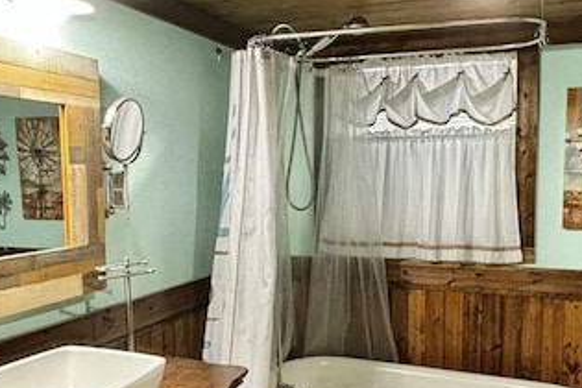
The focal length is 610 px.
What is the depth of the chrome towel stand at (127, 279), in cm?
219.3
